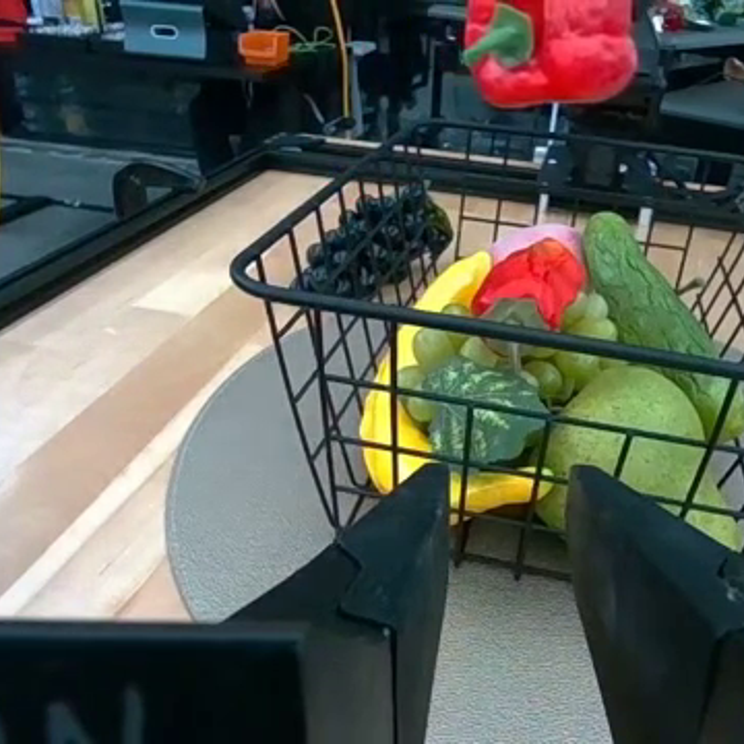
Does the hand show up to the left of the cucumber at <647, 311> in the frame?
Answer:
yes
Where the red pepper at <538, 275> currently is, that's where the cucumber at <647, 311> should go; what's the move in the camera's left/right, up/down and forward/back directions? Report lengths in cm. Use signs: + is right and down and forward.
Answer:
[-5.5, -1.5, -1.1]
